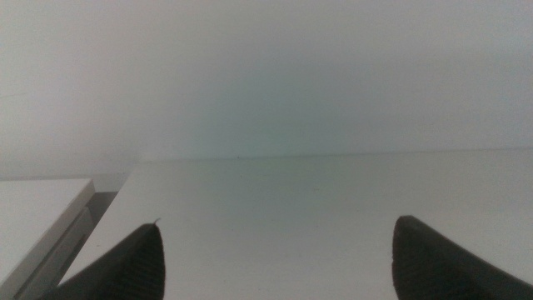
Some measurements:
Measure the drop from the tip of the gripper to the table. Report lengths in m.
The drop is 0.200 metres.
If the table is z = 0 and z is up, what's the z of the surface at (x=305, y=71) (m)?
It's 0.146 metres up.
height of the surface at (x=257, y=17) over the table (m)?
Its height is 0.229 metres.
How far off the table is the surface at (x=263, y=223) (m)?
Its height is 0.000 metres.
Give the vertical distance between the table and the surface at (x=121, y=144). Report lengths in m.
Its height is 0.033 metres.
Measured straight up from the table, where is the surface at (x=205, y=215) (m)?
It's 0.000 metres up.
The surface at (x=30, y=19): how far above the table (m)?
It's 0.240 metres up.
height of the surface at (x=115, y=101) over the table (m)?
Its height is 0.110 metres.
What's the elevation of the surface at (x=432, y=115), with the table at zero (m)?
It's 0.063 metres up.
